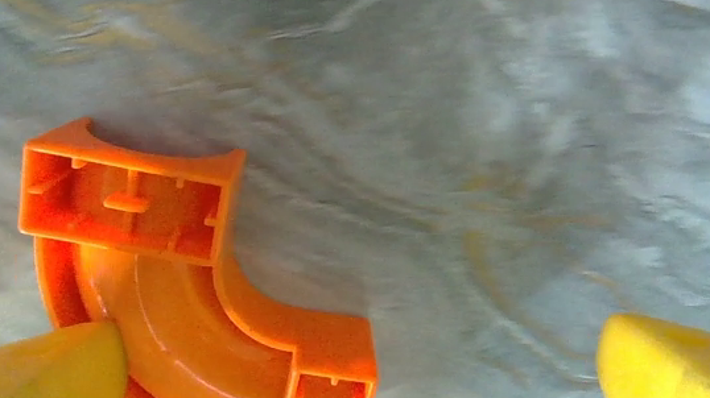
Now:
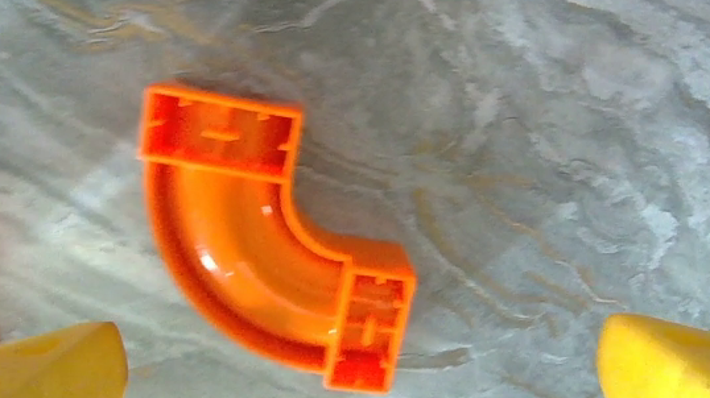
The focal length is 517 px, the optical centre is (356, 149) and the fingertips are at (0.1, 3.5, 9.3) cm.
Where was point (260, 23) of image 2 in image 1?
[277, 26]
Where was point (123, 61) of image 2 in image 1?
[101, 75]
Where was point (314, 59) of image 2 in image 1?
[345, 73]
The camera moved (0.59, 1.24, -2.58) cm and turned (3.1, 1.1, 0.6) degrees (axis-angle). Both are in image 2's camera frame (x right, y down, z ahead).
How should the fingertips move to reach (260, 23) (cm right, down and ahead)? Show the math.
Same point in image 1: (277, 26)
Lens distortion: small
Without the rotation = (277, 26) rotated by (-3.1, -1.1, -0.6) degrees = (267, 56)
Parallax in y = 56 − 23 = 33 px
Pixels from centre = 56 − 149 = -93 px
Depth = (focal length × move down − pixels from centre × move ahead) ÷ parallax = (517 × 1.24 − (-93) × (-2.58)) ÷ 33 = (641.08 − 239.94) ÷ 33 = 401.14 ÷ 33 = 12.2 cm
Right of the camera = (x − centre x) × depth ÷ focal length = (260 − 356) × 12.2 ÷ 517 = -2.3 cm
Down from the camera = (y − centre y) × depth ÷ focal length = (23 − 149) × 12.2 ÷ 517 = -3.0 cm
From the fingertips = (right, down, depth) − fingertips = (-2.3, -3.0, 12.2) − (0.1, 3.5, 9.3) = (-2.4, -6.5, 2.9) cm
Between the fingers? no
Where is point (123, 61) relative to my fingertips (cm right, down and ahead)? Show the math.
Same point in image 1: (101, 75)
Lens distortion: small
Without the rotation = (101, 75) rotated by (-3.1, -1.1, -0.6) degrees = (90, 106)
Parallax in y = 106 − 61 = 45 px
Pixels from centre = 106 − 149 = -43 px
Depth = (focal length × move down − pixels from centre × move ahead) ÷ parallax = (517 × 1.24 − (-43) × (-2.58)) ÷ 45 = (641.08 − 110.94) ÷ 45 = 530.14 ÷ 45 = 11.8 cm
Right of the camera = (x − centre x) × depth ÷ focal length = (123 − 356) × 11.8 ÷ 517 = -5.3 cm
Down from the camera = (y − centre y) × depth ÷ focal length = (61 − 149) × 11.8 ÷ 517 = -2.0 cm
From the fingertips = (right, down, depth) − fingertips = (-5.3, -2.0, 11.8) − (0.1, 3.5, 9.3) = (-5.4, -5.5, 2.5) cm
Between the fingers? no
